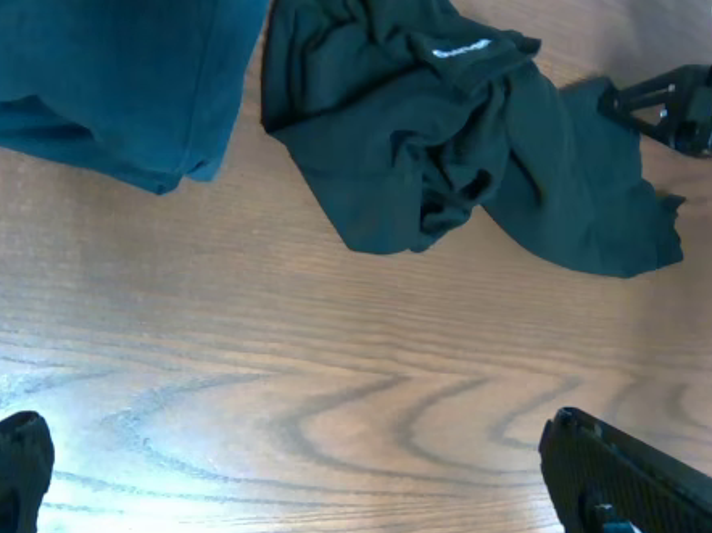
Question: The fabric at pixel (71, 60): how far above or below the gripper axis, as the wrist camera sees it? Answer in a sentence.
Answer: On the wrist cam picture, the fabric at pixel (71, 60) is away from where the fingers aim, vertically, by 4.5 centimetres up.

Question: What distance is the fabric at pixel (71, 60) from the camera at? Answer in a sentence.
Answer: The z-distance from the camera to the fabric at pixel (71, 60) is 24.5 centimetres.

Question: In the left-right direction, how far is the fabric at pixel (71, 60) from the fingers? Answer in a sentence.
Answer: The lateral move that lines the hand up with the fabric at pixel (71, 60) is 10.7 centimetres to the left.

